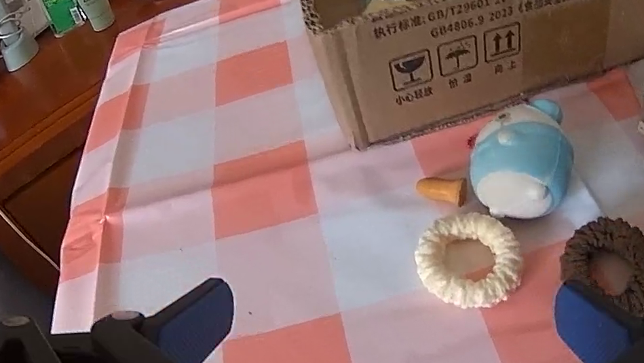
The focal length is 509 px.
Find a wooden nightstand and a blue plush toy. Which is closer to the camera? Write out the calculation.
Wooden nightstand: at (31, 117), depth ≈ 45.6 cm
Blue plush toy: at (522, 157), depth ≈ 19.4 cm
Depths: 19.4 < 45.6
Closer to the camera: blue plush toy
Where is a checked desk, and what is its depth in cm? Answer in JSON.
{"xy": [279, 143], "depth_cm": 27.9}
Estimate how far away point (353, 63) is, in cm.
22.1
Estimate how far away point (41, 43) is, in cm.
58.6
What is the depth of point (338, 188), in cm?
25.0
